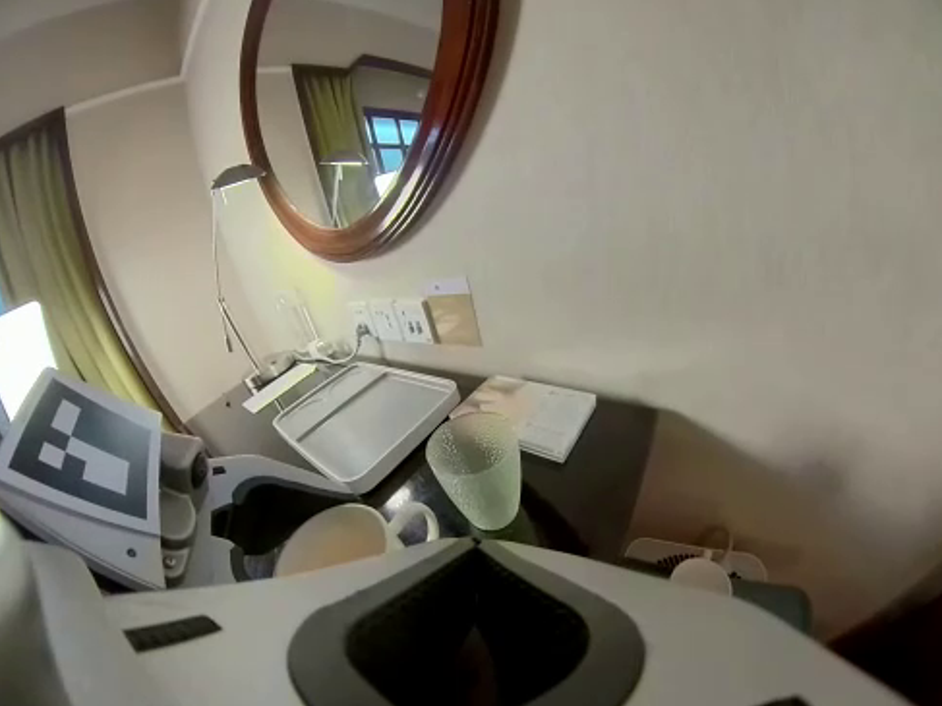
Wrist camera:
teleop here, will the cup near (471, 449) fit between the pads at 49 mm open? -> Nope
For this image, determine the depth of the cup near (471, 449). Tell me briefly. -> Along the camera's viewing axis, the cup near (471, 449) is 27.6 cm out.
